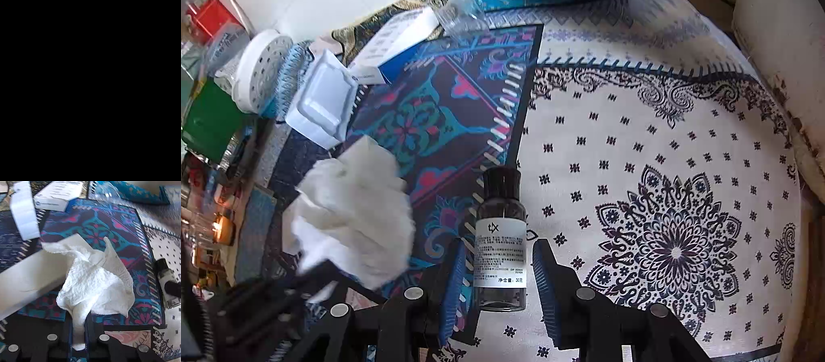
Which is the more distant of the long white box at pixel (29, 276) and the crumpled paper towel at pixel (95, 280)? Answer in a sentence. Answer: I think the long white box.
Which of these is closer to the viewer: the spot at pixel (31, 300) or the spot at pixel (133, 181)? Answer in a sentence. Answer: That's the spot at pixel (31, 300).
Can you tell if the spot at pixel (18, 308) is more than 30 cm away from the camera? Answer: no
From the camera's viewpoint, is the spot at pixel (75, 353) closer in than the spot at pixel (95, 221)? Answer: yes
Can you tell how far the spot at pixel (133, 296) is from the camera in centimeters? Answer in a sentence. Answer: Its depth is about 13.6 cm.
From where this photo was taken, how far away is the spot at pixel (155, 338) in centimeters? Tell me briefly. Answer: About 12.9 cm.
